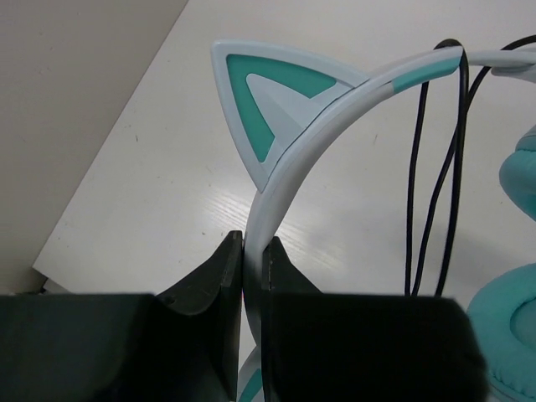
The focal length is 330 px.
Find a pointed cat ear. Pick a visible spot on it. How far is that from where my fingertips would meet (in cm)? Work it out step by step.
Where the fingertips would meet: pixel (254, 240), depth ≈ 14.9 cm
Pointed cat ear: pixel (274, 88), depth ≈ 10.8 cm
Ahead = object depth - fingertip depth = 10.8 - 14.9 = -4.1 cm
Right of the fingertips ≈ 0.8 cm
Down from the fingertips ≈ -5.5 cm
Straight-line distance = √(ahead² + right² + down²) = √((-4.1)² + 0.8² + (-5.5)²) = 6.9 cm
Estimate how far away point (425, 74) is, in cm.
10.5
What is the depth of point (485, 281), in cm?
38.6
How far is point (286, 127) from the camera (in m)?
0.11
